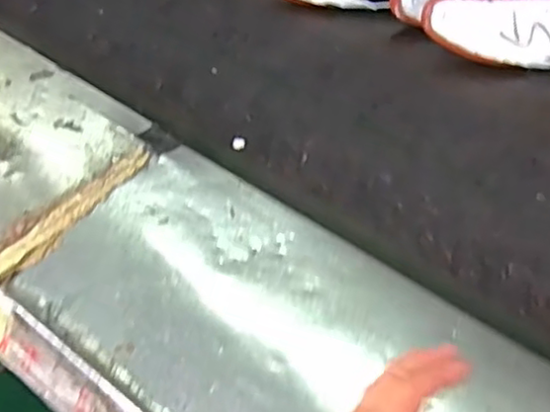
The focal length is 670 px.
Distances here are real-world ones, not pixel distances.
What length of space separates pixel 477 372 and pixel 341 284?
0.128 metres

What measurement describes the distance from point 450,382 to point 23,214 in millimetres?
430

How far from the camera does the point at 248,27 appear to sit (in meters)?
0.903

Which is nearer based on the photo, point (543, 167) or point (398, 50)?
point (543, 167)

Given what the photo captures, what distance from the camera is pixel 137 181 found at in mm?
659

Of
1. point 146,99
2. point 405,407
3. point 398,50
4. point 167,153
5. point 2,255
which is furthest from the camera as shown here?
point 398,50

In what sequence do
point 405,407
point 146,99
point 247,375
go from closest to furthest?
point 405,407 → point 247,375 → point 146,99

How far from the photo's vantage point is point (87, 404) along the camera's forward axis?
20.55 inches

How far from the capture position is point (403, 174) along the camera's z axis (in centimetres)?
70.1

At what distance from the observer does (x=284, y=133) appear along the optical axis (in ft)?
2.456

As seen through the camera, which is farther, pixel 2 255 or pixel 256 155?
pixel 256 155

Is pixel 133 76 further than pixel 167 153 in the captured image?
Yes

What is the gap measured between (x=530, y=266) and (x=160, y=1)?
0.630 meters

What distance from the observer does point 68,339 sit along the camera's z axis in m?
0.545

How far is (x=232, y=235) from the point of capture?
1.995ft

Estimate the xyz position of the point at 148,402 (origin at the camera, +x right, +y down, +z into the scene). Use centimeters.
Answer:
(-9.3, 14.5, 51.1)

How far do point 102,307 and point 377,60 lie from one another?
481 mm

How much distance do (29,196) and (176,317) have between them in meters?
0.206

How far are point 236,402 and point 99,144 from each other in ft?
1.038

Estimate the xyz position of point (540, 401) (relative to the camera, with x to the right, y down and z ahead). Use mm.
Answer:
(195, 143, 495)

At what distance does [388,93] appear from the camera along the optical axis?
0.794m

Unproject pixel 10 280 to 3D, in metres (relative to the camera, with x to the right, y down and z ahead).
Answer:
(-0.226, 0.063, 0.583)

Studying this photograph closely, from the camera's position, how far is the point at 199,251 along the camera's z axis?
23.61 inches
